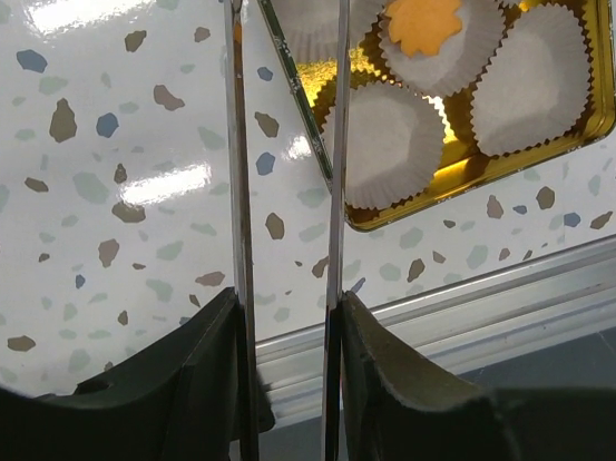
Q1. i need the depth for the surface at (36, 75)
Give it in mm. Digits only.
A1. 250

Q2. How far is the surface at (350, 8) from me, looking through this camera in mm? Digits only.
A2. 226

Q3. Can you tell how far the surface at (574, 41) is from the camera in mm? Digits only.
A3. 249

